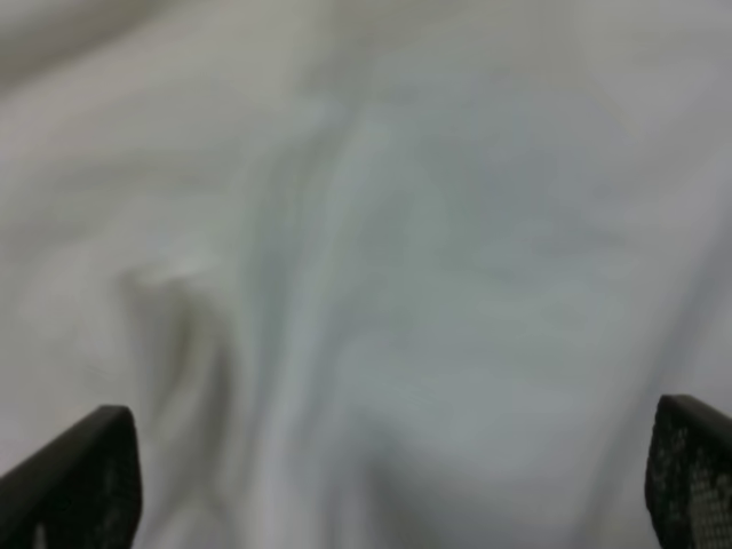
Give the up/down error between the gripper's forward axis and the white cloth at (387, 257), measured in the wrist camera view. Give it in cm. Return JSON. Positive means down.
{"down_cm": -0.6}
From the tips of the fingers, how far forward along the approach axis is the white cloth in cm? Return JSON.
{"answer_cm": 8.1}
